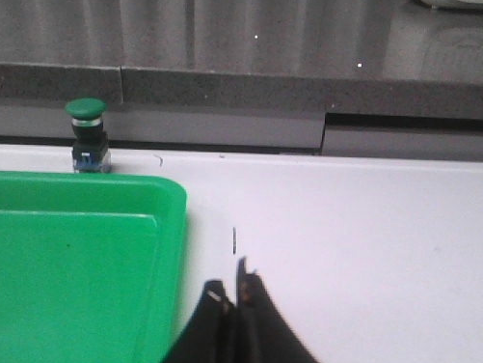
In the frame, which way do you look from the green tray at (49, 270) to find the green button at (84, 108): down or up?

up

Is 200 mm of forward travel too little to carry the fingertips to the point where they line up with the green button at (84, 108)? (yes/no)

yes

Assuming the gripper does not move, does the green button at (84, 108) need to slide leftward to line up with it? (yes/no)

no

